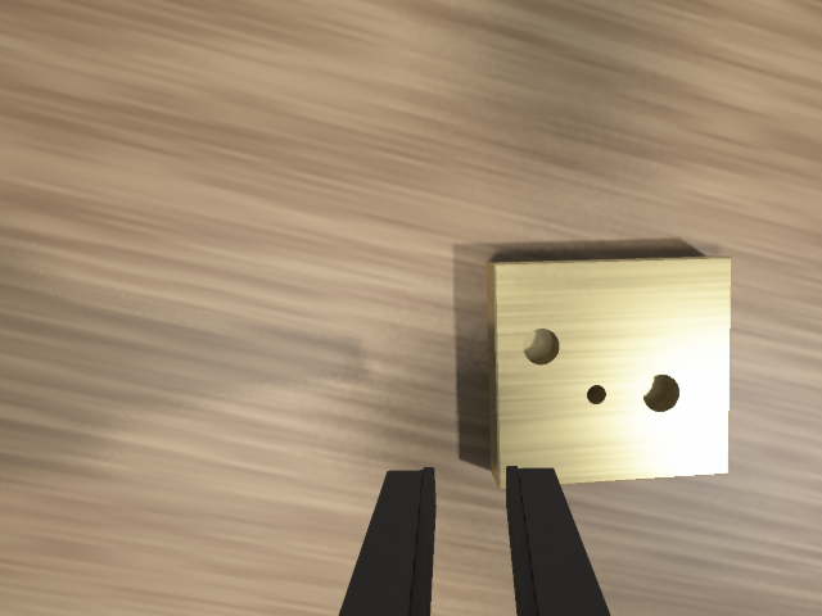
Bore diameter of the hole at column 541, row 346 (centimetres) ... 0.9 cm
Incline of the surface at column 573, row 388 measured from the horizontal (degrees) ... 0°
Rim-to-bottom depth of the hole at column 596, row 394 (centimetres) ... 1.0 cm
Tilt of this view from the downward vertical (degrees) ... 5°
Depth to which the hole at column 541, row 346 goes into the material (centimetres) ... 0.7 cm
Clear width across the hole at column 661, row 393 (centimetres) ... 1.0 cm
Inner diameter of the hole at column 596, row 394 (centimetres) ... 0.5 cm
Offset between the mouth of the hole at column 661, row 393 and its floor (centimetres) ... 0.7 cm
